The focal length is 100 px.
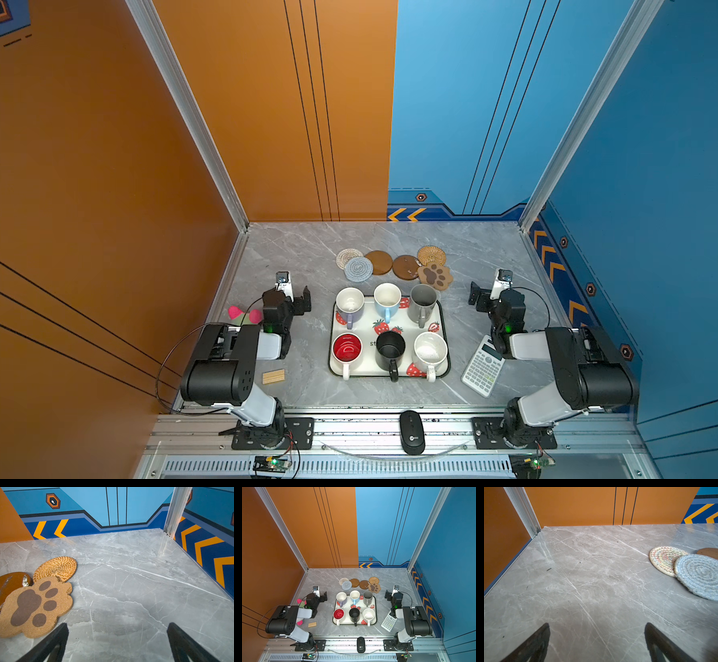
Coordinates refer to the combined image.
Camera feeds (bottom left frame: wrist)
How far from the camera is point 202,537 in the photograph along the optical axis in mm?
309

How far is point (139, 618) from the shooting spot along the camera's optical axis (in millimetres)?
180

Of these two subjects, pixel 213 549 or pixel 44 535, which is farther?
pixel 44 535

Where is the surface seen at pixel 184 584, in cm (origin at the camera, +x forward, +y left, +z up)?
(22.2, -15.5, -2.2)

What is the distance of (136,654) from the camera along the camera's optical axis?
148mm

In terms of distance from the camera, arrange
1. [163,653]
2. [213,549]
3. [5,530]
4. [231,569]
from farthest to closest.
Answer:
1. [5,530]
2. [213,549]
3. [231,569]
4. [163,653]

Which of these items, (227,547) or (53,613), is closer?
(53,613)

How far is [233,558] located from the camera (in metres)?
0.24

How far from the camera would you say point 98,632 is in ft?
0.55

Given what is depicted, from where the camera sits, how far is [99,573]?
0.26m

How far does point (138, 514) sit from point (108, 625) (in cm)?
40.5

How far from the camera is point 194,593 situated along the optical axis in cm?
20.7

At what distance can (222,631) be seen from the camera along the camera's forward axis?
161 millimetres

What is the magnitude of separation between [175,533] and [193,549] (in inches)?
4.72

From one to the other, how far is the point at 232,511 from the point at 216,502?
0.173ft

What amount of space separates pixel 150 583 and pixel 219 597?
139mm

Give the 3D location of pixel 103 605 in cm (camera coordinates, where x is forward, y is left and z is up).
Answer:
(20.0, 2.7, -5.7)
